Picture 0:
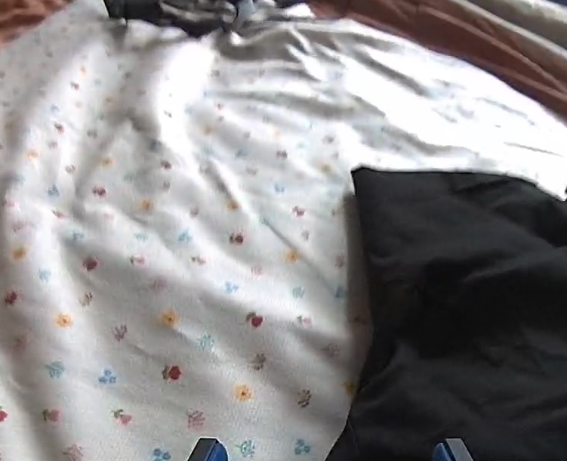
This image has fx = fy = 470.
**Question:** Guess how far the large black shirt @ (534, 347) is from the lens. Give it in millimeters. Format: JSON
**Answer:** {"answer_mm": 197}

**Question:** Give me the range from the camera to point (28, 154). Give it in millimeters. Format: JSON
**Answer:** {"answer_mm": 239}

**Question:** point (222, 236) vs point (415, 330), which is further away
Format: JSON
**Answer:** {"answer": "point (222, 236)"}

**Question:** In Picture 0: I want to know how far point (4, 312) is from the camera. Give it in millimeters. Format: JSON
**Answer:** {"answer_mm": 171}

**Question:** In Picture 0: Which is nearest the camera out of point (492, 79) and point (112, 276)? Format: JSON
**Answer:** {"answer": "point (112, 276)"}

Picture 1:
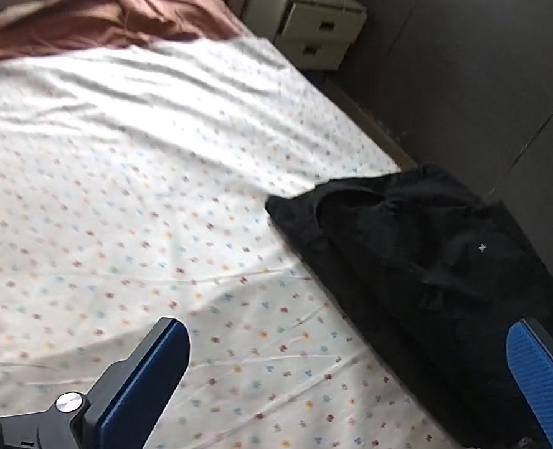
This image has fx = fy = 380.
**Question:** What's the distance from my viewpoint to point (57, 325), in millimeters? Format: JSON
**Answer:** {"answer_mm": 314}

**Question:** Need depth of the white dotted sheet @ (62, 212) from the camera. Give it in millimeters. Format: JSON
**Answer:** {"answer_mm": 397}

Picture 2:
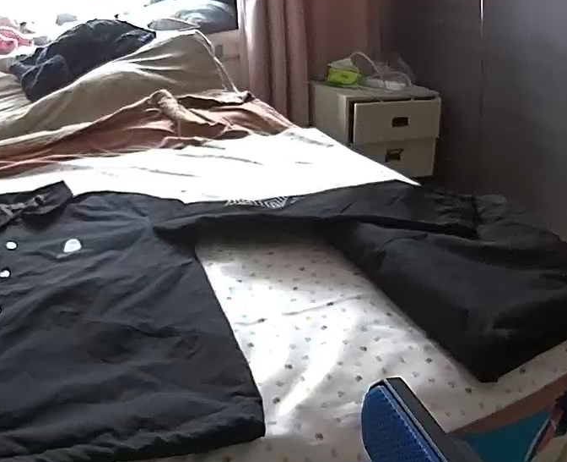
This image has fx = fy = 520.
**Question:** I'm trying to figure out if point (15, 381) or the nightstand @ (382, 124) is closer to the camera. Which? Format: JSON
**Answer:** {"answer": "point (15, 381)"}

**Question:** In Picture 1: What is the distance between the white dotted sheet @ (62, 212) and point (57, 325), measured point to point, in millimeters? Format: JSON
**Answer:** {"answer_mm": 141}

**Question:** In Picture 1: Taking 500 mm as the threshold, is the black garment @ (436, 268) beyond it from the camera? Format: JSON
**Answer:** {"answer": false}

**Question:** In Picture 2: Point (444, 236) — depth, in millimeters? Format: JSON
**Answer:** {"answer_mm": 614}

